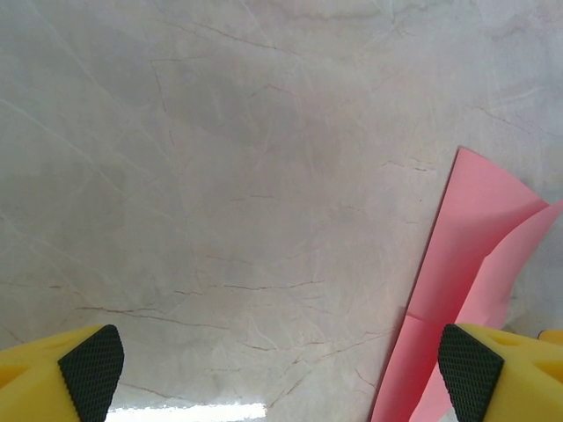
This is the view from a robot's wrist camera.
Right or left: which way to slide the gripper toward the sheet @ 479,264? right
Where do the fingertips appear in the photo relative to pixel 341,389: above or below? above
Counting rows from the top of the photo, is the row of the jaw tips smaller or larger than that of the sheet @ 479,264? larger
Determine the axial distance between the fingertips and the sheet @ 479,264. approx. 0.100 metres
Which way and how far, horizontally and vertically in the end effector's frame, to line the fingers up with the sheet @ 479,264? 0.119 metres right; 0.044 metres down
